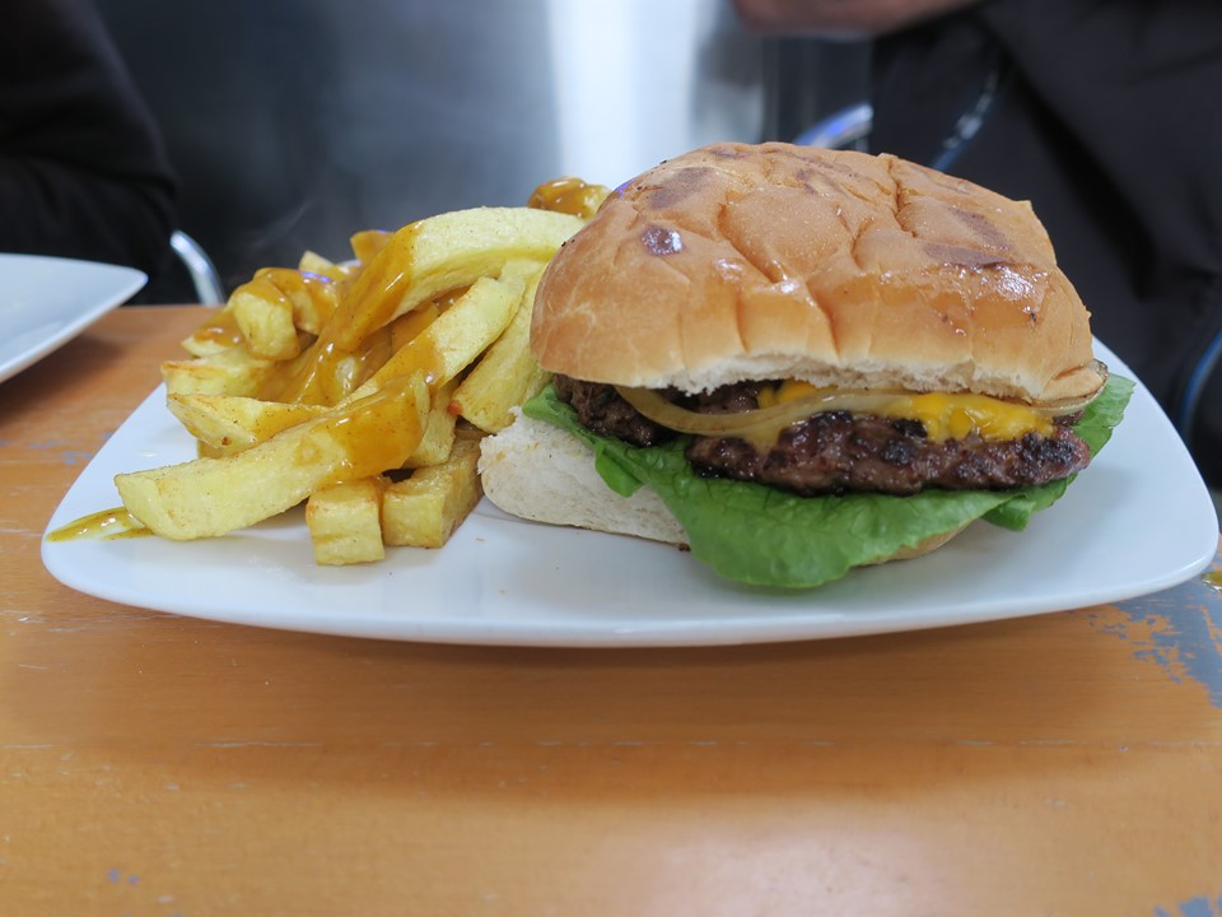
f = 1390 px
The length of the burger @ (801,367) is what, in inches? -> 4.7
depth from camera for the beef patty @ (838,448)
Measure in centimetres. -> 26.8
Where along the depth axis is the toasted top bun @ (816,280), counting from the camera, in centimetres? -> 26.3
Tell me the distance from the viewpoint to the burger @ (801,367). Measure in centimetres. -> 26.7
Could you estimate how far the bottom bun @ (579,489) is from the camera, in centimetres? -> 29.1
